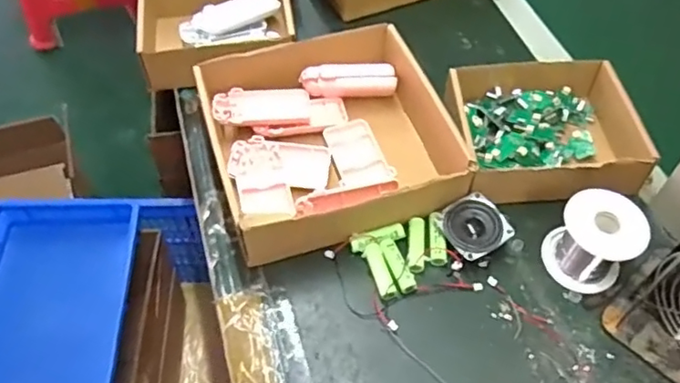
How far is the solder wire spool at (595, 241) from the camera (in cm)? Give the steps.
Edges: (631, 200), (554, 280)
Real size: about 9.3 cm
Size in pixels = sqrt((631 - 554)^2 + (280 - 200)^2) = 111 px
Focal length: about 590 px
Distance from the camera = focal length * real size / size in pixels = 590 * 9.3 / 111 = 49.4 cm
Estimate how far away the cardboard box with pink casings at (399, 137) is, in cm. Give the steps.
Edges: (216, 167), (443, 103)
Real size: about 22.6 cm
Size in pixels = sqrt((443 - 216)^2 + (167 - 103)^2) = 236 px
Distance from the camera = focal length * real size / size in pixels = 590 * 22.6 / 236 = 56.5 cm
